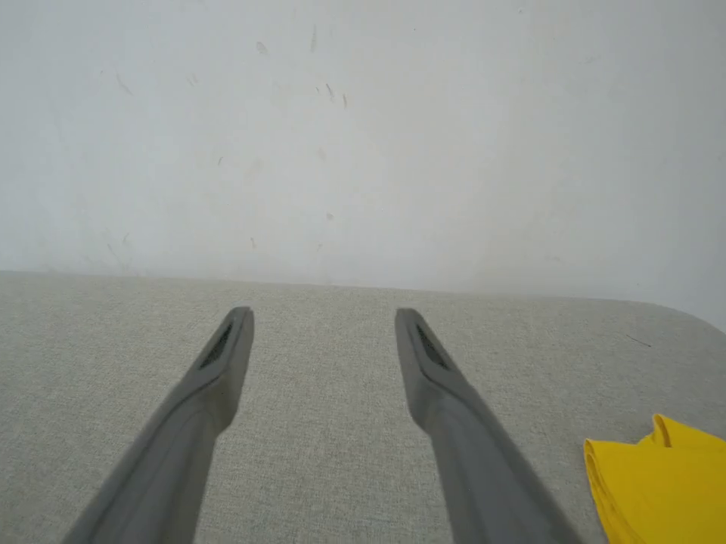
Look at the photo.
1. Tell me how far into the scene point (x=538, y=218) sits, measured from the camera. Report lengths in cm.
51.8 centimetres
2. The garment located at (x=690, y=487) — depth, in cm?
22.0 centimetres
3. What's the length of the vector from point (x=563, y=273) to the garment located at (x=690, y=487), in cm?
36.8 centimetres
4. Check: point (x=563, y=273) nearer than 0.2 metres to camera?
no
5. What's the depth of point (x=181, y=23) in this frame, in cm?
42.6 centimetres
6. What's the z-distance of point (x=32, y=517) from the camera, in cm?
19.1 centimetres
